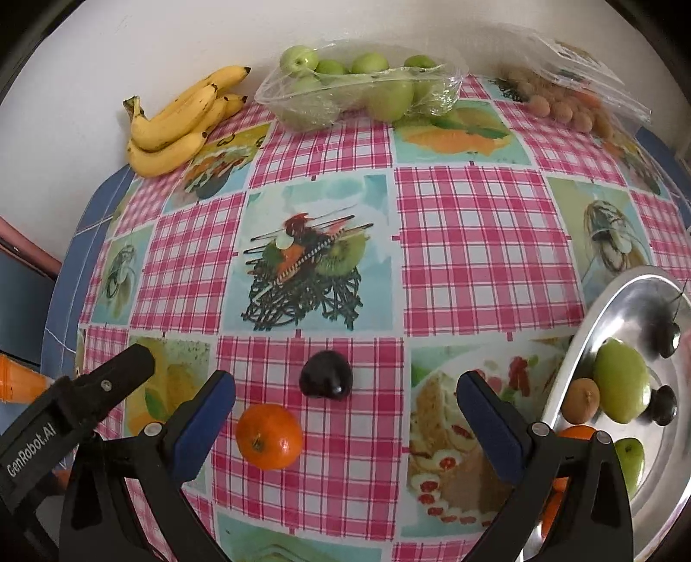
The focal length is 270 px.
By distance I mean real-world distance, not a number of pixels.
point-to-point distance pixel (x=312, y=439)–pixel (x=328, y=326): 6.5 cm
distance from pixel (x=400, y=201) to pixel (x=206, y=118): 26.7 cm
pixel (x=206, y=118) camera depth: 23.7 cm
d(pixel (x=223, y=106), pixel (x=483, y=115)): 29.7 cm
